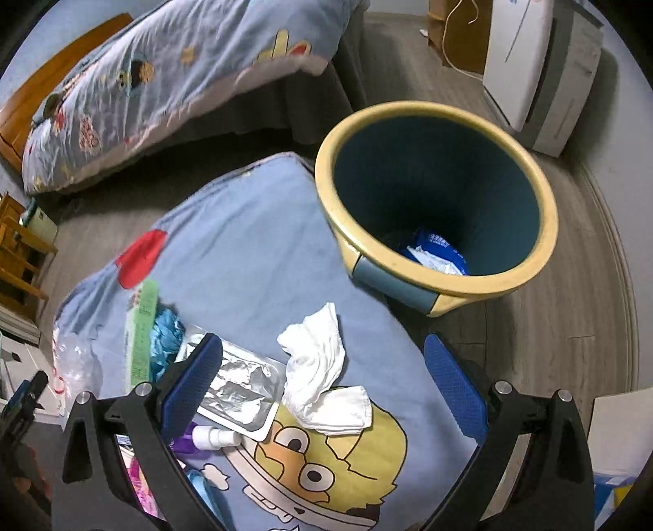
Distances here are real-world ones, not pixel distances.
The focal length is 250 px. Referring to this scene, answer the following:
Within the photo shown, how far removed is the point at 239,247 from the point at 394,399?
0.190 metres

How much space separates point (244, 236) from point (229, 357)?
116mm

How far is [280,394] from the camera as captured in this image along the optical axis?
0.570 ft

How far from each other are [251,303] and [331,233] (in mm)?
93

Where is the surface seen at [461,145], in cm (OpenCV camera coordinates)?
(18.7, -16.5, 27.2)

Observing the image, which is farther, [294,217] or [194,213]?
[194,213]

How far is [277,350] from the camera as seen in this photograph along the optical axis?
0.619 feet

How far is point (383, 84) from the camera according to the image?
756 millimetres

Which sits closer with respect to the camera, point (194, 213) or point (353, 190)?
point (194, 213)

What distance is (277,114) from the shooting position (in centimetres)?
41.4

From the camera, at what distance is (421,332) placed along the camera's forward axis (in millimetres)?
393

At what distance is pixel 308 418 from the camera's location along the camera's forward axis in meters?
0.151

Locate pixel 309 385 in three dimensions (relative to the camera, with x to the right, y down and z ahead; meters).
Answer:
(-0.010, 0.082, 0.160)

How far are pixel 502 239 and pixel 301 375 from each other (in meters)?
0.302

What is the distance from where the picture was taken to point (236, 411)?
164 millimetres

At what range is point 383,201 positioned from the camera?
0.378 metres

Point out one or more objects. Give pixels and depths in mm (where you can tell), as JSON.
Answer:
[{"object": "white appliance", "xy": [539, 61]}, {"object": "blue wrapper", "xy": [437, 253], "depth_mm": 369}, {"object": "silver foil tray", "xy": [237, 388], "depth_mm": 169}, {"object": "white crumpled tissue", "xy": [320, 368], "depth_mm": 165}]

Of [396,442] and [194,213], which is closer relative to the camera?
[396,442]
